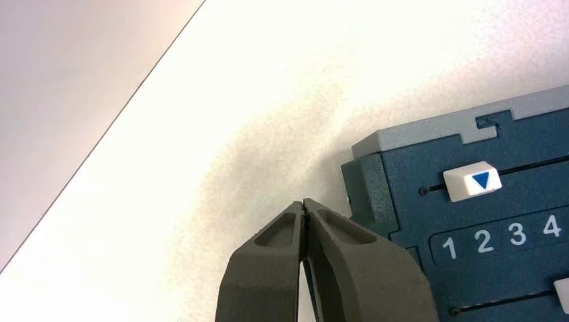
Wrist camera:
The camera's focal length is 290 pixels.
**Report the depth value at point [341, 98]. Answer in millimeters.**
236 millimeters.

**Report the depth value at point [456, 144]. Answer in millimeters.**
140 millimeters.

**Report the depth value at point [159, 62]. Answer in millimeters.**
249 millimeters.

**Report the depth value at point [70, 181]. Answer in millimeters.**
248 millimeters.

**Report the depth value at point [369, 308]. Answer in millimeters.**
69 millimeters.

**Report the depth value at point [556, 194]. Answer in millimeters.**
137 millimeters.

